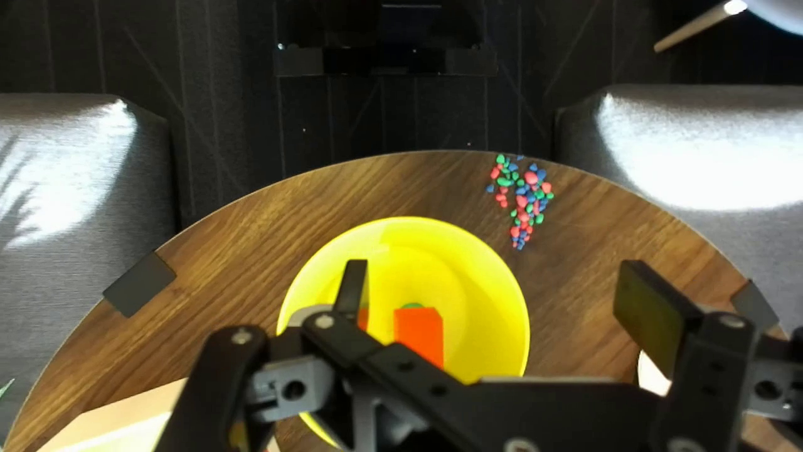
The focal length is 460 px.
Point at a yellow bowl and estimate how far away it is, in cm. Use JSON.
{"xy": [436, 269], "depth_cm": 37.5}
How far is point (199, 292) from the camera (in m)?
0.361
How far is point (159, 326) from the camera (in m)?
0.360
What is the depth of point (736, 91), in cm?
112.2
